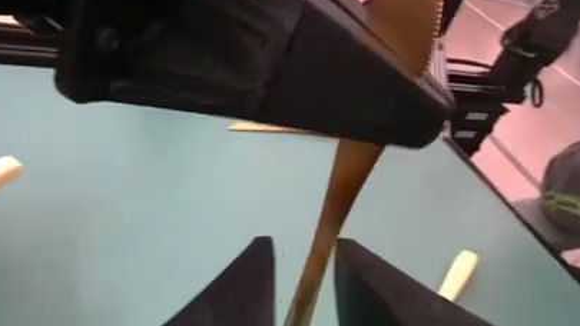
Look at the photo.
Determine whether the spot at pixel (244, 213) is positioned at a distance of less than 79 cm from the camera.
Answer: Yes
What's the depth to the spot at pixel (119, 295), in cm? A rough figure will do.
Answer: 32 cm
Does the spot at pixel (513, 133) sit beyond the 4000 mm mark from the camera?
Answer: No
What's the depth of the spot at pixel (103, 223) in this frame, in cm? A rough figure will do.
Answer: 37 cm
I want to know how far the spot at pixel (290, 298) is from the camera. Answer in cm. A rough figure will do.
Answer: 37 cm
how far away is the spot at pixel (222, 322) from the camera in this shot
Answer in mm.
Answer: 64 mm
